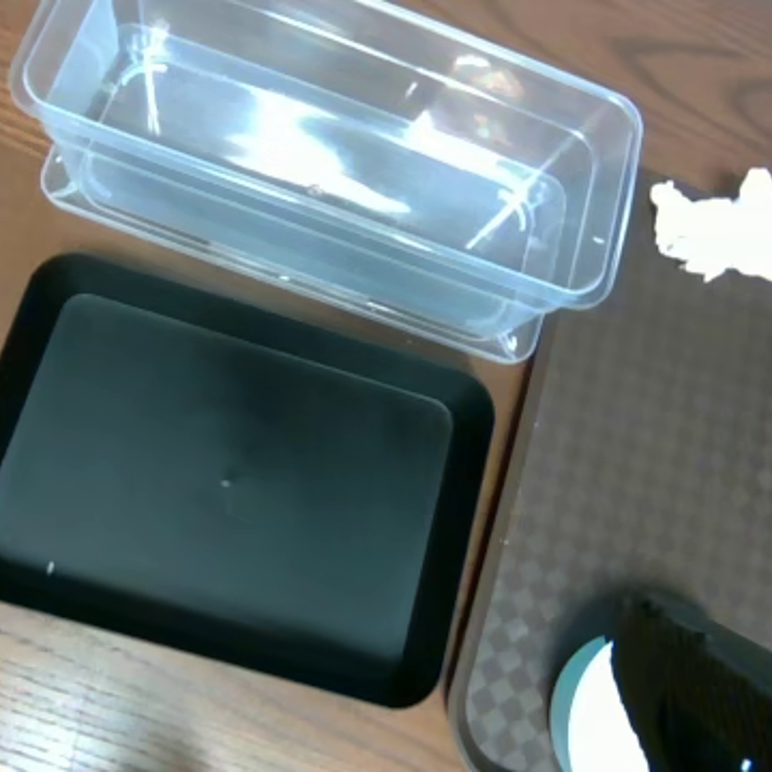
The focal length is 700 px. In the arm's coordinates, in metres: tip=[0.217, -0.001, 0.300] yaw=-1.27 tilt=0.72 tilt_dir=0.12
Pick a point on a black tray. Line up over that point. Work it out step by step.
Black tray: pixel (215, 485)
Spot straight below the gripper: (201, 578)
Gap right in the image ~ 0.007 m
Gap up in the image ~ 0.051 m
Image right, in the arm's axes = (cos(yaw), sin(yaw)) = (cos(-1.27), sin(-1.27)) = (0.296, -0.955)
Image up, in the arm's axes = (-sin(yaw), cos(yaw)) = (0.955, 0.296)
Move = gap right * image right + gap up * image up = 0.007 * (0.296, -0.955) + 0.051 * (0.955, 0.296) = (0.051, 0.008) m
New position = tip + move = (0.217, -0.001) + (0.051, 0.008) = (0.268, 0.007) m
Length of the move = sqrt(0.051**2 + 0.008**2) = 0.052 m
Lined up to begin with (within 0.02 m)? 0.052 >= 0.02, so no
